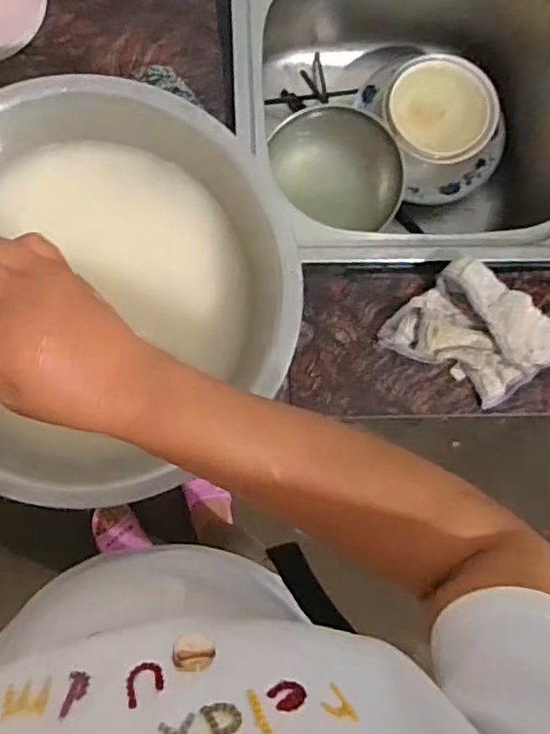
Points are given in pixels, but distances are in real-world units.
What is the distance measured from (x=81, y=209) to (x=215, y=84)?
0.677 feet

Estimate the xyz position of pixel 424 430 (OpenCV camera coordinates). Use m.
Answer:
(0.322, 0.138, 1.558)

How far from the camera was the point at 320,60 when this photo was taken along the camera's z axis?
86.7 cm

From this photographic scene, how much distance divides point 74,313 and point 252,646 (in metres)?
0.187

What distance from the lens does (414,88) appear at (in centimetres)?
82.4

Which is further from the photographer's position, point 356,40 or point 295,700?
point 356,40

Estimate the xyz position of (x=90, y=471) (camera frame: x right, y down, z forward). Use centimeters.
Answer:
(-18.5, 9.9, 58.9)

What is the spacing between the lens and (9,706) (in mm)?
265

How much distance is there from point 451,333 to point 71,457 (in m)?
0.396

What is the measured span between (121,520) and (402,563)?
1044 mm

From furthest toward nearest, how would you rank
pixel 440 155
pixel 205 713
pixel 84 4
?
pixel 440 155 > pixel 84 4 > pixel 205 713

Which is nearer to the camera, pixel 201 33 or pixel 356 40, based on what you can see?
pixel 201 33

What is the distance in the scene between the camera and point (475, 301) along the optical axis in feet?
2.173

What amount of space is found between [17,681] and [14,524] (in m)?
1.085

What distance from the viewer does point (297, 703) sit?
265 mm

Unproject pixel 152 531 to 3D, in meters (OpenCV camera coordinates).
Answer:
(-0.264, 0.328, 1.264)

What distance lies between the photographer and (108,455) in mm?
594

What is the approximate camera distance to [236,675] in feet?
0.916

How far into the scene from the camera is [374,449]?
0.371 metres

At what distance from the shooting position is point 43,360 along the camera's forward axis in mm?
306

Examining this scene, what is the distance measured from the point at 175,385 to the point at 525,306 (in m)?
0.449

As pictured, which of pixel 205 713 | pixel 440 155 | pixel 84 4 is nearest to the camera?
pixel 205 713

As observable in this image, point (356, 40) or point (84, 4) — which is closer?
point (84, 4)
